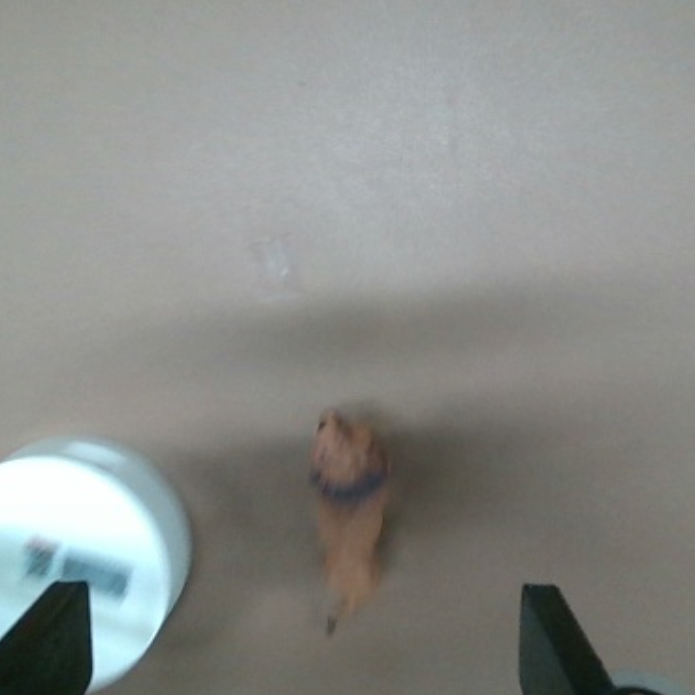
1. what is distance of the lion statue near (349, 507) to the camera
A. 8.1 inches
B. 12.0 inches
B. 12.0 inches
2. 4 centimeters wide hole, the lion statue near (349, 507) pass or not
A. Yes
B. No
A. Yes
